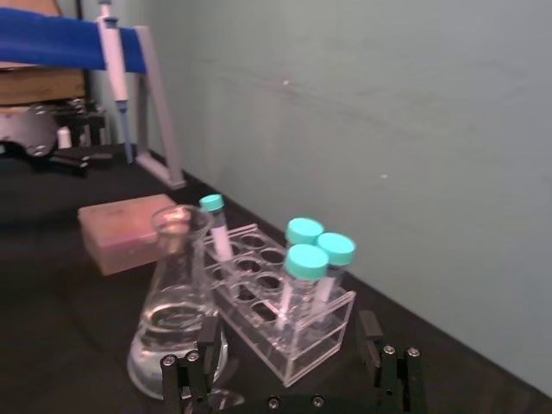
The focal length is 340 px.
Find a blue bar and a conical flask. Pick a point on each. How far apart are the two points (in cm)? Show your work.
Blue bar: pixel (33, 38), depth ~ 45.7 cm
Conical flask: pixel (178, 299), depth ~ 26.1 cm
Gap in the image plane ~ 39.4 cm
Depth gap = 45.7 - 26.1 = 19.6 cm
Total distance = sqrt(gap in the image plane**2 + depth gap**2) = sqrt(39.4**2 + 19.6**2) = 44.0 cm
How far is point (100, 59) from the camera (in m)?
0.52
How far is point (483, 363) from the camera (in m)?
0.36
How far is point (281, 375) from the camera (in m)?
0.31
